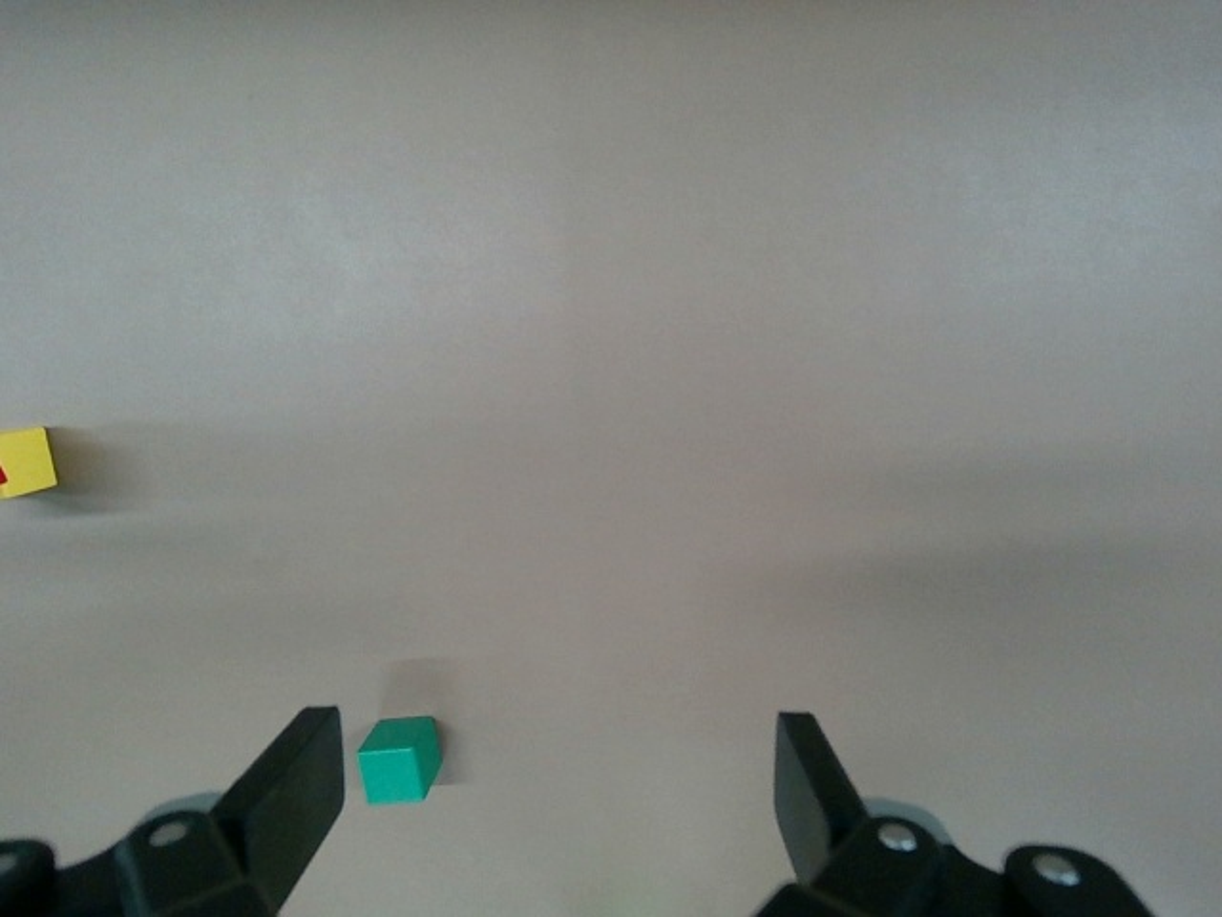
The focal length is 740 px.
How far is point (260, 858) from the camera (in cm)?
11.7
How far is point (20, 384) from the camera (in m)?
0.594
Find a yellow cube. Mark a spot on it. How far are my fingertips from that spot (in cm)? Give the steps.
Where the fingertips would meet: pixel (567, 730), depth ≈ 16.4 cm
Yellow cube: pixel (25, 463), depth ≈ 57.8 cm
Ahead = object depth - fingertip depth = 57.8 - 16.4 = 41.4 cm
Right of the fingertips ≈ -45.6 cm
Down from the fingertips ≈ -5.8 cm
Distance = √(ahead² + right² + down²) = √(41.4² + (-45.6)² + (-5.8)²) = 61.9 cm
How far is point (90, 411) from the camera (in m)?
0.595
